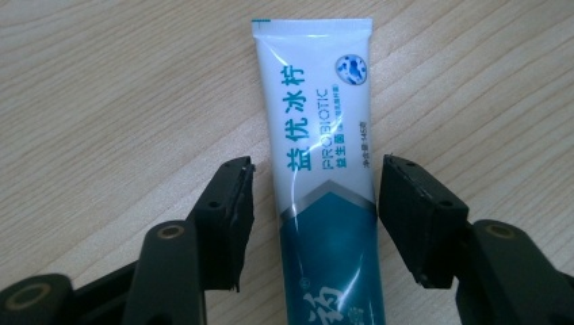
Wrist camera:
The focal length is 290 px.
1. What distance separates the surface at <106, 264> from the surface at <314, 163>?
Roughly 9.7 cm.
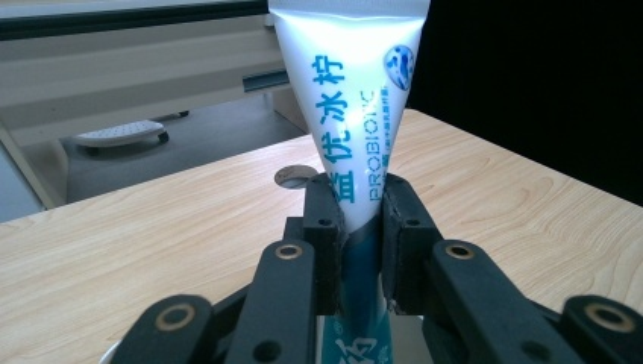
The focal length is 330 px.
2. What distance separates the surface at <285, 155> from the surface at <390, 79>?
Roughly 33.5 cm.
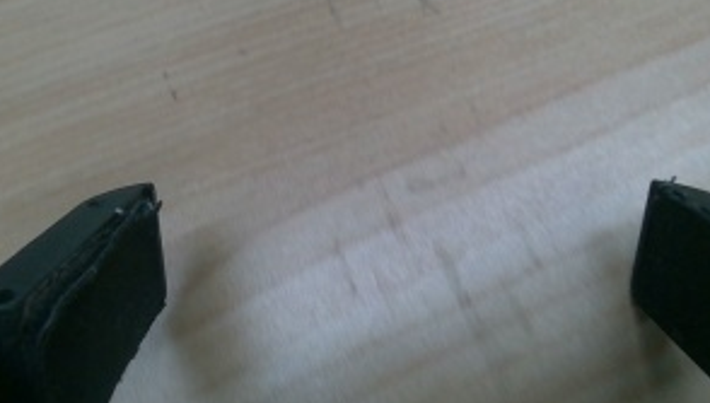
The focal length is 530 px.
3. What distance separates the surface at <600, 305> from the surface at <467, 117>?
Roughly 4.6 cm.
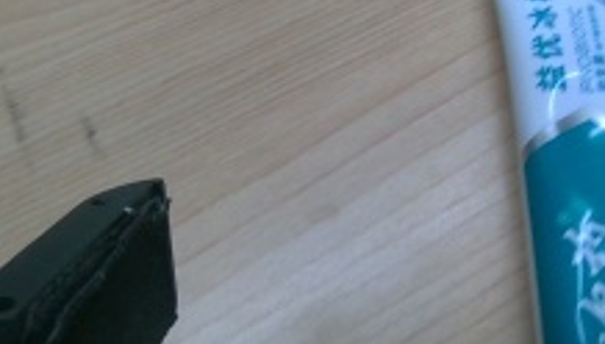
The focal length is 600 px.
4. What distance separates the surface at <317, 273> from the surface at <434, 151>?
Roughly 5.0 cm.
